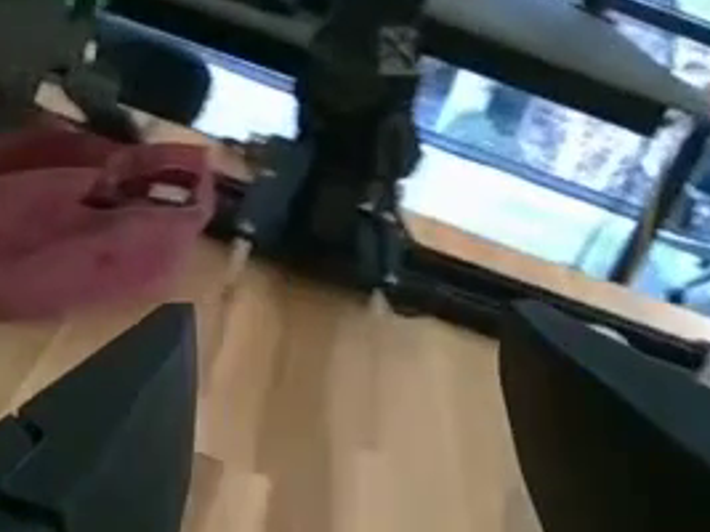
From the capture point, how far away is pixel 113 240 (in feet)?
1.55

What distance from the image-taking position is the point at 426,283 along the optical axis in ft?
2.14

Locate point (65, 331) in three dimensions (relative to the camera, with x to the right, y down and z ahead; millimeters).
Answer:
(-162, 36, 474)

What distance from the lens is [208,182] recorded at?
1.753 feet

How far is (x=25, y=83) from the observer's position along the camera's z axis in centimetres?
37.2

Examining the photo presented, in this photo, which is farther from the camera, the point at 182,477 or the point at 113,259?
the point at 113,259

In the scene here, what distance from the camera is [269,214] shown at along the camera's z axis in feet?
2.07

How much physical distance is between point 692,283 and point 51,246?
3.20 metres

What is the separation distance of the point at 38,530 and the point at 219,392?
1.416ft

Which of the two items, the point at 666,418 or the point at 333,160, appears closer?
the point at 666,418

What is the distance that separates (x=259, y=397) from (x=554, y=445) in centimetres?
40.5

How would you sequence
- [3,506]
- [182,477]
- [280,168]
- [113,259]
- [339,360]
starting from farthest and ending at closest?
[280,168]
[339,360]
[113,259]
[182,477]
[3,506]

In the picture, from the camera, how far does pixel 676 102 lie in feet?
3.50

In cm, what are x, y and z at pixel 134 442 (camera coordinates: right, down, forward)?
(-1.9, 1.5, 7.4)

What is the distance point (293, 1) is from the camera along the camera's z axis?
40.59 inches

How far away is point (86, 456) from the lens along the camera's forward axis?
66 mm

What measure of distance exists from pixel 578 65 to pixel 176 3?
19.11 inches

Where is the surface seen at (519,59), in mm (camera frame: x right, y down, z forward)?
(193, -247, 1033)

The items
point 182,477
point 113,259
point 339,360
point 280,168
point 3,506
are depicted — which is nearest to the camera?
point 3,506

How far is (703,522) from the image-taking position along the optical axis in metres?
0.07

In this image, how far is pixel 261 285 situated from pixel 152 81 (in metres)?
0.50

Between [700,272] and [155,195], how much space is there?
315.0 cm
